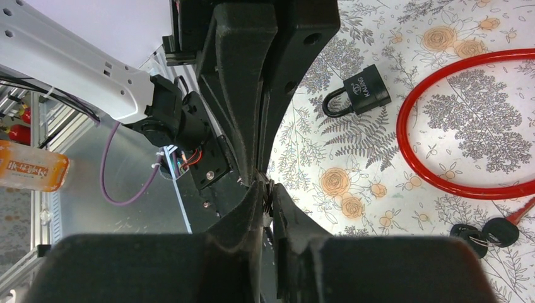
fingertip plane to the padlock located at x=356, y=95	21.4 centimeters.
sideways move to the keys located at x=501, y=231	23.6 centimeters right.
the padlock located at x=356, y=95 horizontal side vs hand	Right.
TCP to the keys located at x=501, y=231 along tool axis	3.4 centimeters.
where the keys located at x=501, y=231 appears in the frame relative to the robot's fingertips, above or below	Below.
